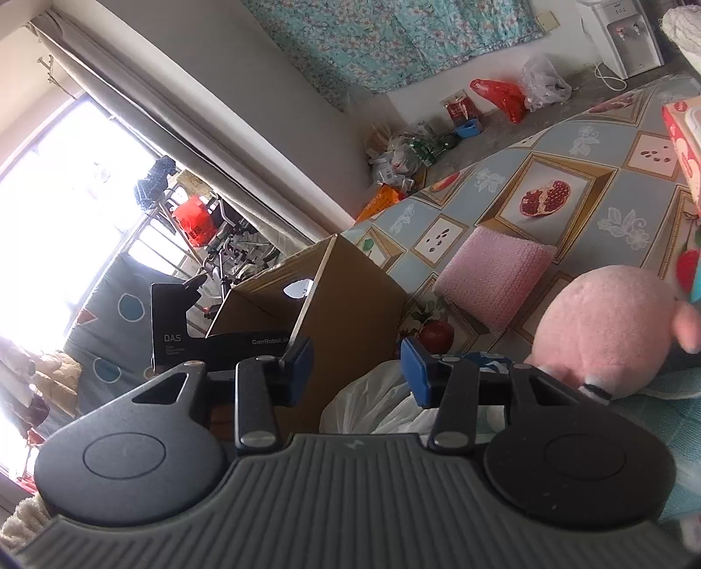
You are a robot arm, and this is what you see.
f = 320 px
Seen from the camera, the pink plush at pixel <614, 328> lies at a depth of 137 mm.
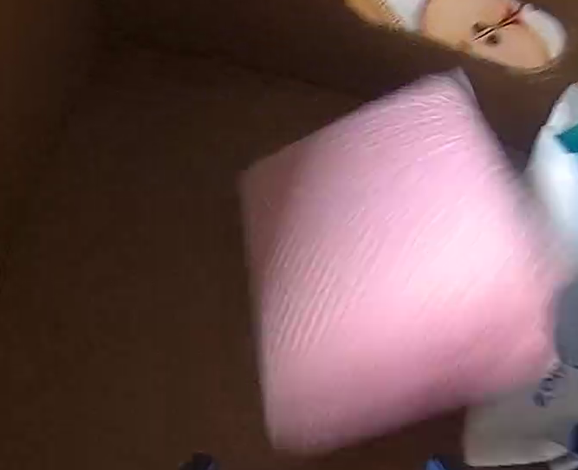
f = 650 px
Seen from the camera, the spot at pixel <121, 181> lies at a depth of 243 mm.
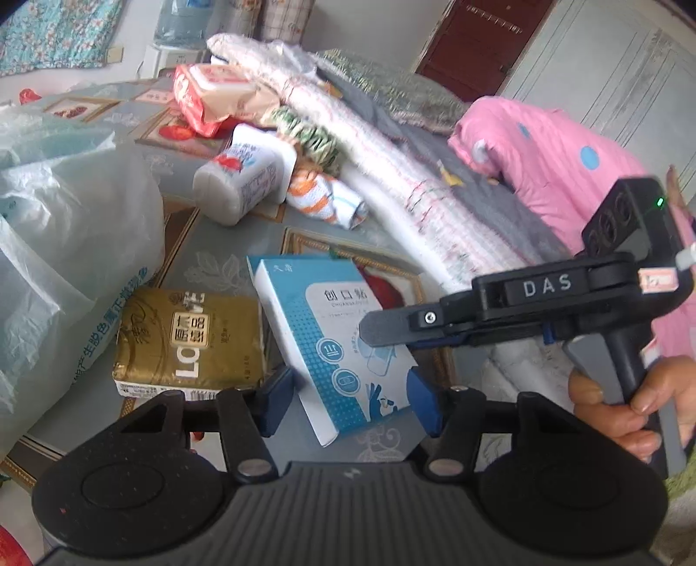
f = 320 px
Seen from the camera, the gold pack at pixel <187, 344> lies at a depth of 136 mm.
